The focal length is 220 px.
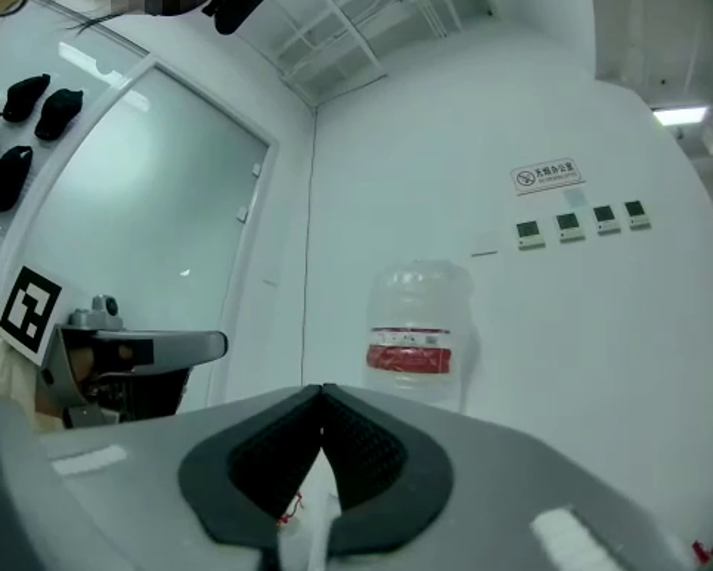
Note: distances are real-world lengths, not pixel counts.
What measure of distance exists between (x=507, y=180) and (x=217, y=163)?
4.517ft

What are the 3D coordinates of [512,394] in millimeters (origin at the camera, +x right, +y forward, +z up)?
(458, 564, -315)

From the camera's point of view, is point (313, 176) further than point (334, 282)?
Yes

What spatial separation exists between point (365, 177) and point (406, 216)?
0.377 meters

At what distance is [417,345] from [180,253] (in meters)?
1.002

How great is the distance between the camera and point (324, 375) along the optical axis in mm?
890

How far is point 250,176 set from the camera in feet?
3.735

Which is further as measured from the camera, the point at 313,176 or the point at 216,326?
the point at 313,176

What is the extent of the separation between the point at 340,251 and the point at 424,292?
0.593 metres

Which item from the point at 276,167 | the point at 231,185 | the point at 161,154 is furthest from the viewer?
the point at 276,167

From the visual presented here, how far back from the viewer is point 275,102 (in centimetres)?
134.2

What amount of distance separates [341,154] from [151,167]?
1.085 meters

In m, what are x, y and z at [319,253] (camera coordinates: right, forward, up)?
(-0.186, 1.115, 0.166)

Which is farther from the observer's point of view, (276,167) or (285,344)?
(276,167)

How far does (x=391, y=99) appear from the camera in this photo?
47.95 inches

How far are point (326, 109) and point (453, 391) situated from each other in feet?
7.080

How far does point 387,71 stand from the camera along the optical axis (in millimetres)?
1357

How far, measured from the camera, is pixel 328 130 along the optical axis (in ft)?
4.836

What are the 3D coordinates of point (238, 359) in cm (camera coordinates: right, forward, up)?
(-56.1, 96.3, -36.8)

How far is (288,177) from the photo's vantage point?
1363 millimetres

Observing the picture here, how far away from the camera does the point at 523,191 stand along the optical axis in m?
0.694

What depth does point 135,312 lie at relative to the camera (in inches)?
24.49

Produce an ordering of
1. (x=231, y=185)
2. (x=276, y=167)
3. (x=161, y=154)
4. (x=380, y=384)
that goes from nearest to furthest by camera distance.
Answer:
(x=380, y=384), (x=161, y=154), (x=231, y=185), (x=276, y=167)
